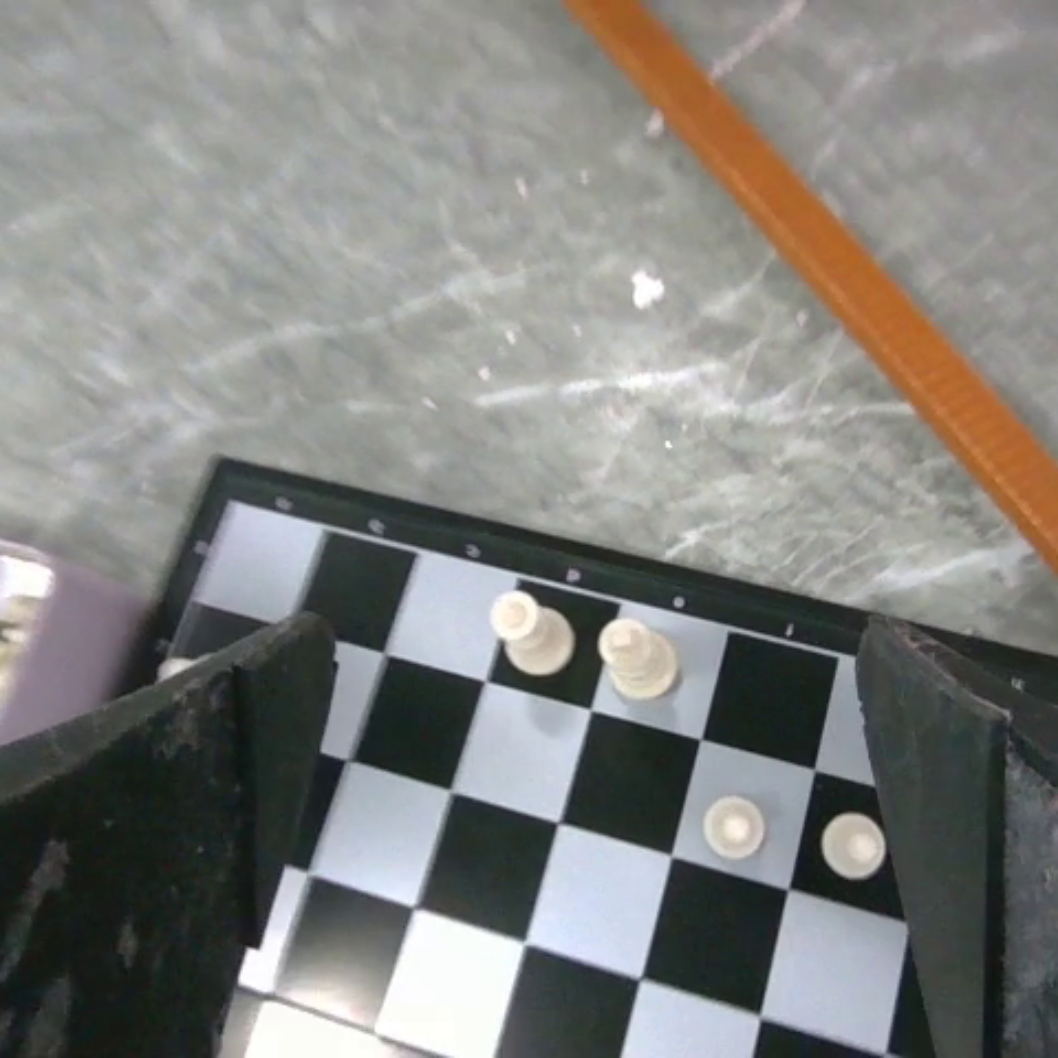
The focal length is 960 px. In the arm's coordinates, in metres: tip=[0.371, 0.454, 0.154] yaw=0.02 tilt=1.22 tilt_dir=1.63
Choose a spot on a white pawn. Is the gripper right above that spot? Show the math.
White pawn: pixel (635, 651)
Going straight down, the gripper lands at: (654, 742)
Error right in the image ≈ -0.003 m
Error up in the image ≈ 0.021 m
Image right, in the arm's axes = (cos(yaw), sin(yaw)) = (cos(0.02), sin(0.02)) = (1.000, 0.020)
Image up, in the arm's axes = (-sin(yaw), cos(yaw)) = (-0.020, 1.000)
Move = error right · image right + error up · image up = -0.003 · (1.000, 0.020) + 0.021 · (-0.020, 1.000) = (-0.003, 0.021) m
Target = tip + move = (0.371, 0.454) + (-0.003, 0.021) = (0.368, 0.475) m
Distance to move = √((-0.003)² + 0.021²) = 0.021 m
Lined up (within 0.02 m)? 0.021 ≥ 0.02, so no
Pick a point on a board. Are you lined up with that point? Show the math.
Board: pixel (519, 915)
Going straight down, the gripper lands at: (654, 742)
Error right in the image ≈ -0.036 m
Error up in the image ≈ -0.045 m
Image right, in the arm's axes = (cos(yaw), sin(yaw)) = (cos(0.02), sin(0.02)) = (1.000, 0.020)
Image up, in the arm's axes = (-sin(yaw), cos(yaw)) = (-0.020, 1.000)
Move = error right · image right + error up · image up = -0.036 · (1.000, 0.020) + (-0.045) · (-0.020, 1.000) = (-0.035, -0.046) m
Target = tip + move = (0.371, 0.454) + (-0.035, -0.046) = (0.336, 0.408) m
Distance to move = √((-0.035)² + (-0.046)²) = 0.058 m
Lined up (within 0.02 m)? 0.058 ≥ 0.02, so no
